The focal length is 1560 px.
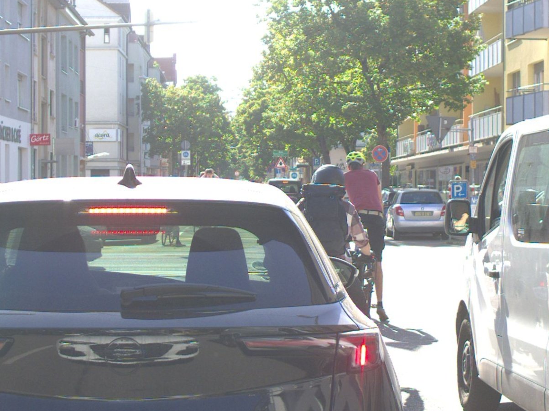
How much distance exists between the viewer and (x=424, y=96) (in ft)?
188

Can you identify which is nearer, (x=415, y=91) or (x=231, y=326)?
(x=231, y=326)

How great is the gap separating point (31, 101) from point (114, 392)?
5515cm

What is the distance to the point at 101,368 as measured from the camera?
180 inches

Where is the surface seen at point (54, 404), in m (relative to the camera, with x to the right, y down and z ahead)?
(-0.64, 0.58, 4.55)

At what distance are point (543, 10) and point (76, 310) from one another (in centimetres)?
4532

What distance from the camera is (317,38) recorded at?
181 feet

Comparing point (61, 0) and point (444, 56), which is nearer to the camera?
point (444, 56)

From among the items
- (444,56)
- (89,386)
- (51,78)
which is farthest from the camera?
(51,78)

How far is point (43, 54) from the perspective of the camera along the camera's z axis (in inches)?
2457

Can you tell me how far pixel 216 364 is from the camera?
4.41 meters

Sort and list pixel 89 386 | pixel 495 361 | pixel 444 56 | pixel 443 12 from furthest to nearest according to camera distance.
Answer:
pixel 444 56
pixel 443 12
pixel 495 361
pixel 89 386

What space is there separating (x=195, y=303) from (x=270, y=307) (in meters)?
0.23

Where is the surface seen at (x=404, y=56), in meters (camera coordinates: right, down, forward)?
(4.31, -4.95, 52.20)

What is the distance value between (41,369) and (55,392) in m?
0.14

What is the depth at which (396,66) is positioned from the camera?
55.4 m

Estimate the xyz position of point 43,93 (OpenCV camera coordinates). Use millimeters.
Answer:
(-9261, -4458, 62462)

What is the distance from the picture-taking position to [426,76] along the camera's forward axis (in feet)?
176

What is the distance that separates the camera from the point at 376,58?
188 feet

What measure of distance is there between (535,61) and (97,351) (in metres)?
53.1

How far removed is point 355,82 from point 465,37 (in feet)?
16.0

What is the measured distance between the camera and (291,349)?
460cm

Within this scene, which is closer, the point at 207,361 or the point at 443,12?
the point at 207,361
